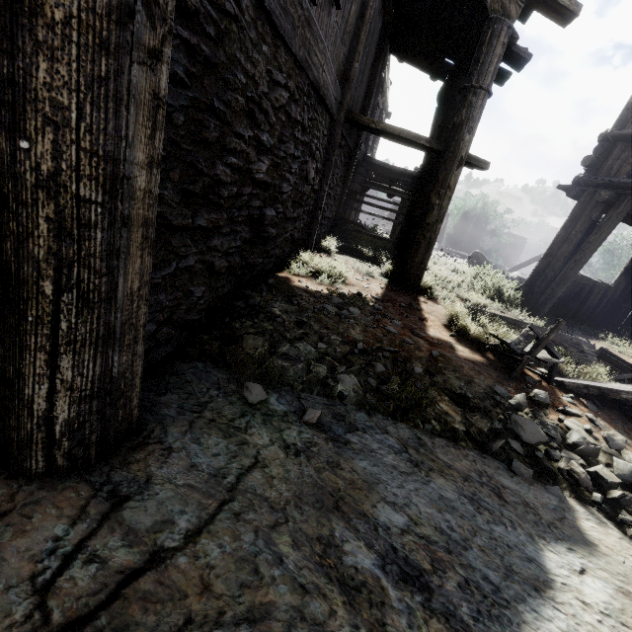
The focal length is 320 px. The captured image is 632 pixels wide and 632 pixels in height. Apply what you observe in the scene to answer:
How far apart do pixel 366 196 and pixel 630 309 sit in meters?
7.29

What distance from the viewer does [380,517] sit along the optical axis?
5.23ft

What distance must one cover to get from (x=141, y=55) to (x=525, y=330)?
4.02 meters

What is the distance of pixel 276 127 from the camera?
2949mm

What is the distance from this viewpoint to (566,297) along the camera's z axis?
8.09m

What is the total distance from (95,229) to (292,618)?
1488 millimetres

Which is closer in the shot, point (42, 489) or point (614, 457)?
point (42, 489)

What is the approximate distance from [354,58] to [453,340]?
15.4 feet

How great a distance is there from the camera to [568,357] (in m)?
4.16

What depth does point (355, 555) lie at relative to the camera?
1.36 metres

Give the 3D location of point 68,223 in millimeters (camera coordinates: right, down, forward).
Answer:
(-810, -302, 1034)

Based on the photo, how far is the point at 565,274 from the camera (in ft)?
22.1

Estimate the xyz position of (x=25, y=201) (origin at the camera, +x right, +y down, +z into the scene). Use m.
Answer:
(-0.89, -0.35, 0.97)

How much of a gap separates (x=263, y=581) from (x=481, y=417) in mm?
2335

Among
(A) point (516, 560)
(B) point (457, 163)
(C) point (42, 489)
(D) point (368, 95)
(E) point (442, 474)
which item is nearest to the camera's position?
(C) point (42, 489)

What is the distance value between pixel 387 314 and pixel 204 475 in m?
3.07

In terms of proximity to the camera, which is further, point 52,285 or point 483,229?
point 483,229

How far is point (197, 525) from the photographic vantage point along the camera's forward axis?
129 cm

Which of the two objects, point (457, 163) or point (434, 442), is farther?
point (457, 163)

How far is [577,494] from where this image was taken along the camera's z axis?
236 cm

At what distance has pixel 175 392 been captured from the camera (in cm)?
211

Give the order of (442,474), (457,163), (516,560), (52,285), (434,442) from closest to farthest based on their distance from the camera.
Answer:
(52,285)
(516,560)
(442,474)
(434,442)
(457,163)

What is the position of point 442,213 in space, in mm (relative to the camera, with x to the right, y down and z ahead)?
(2227, -1794, 5547)
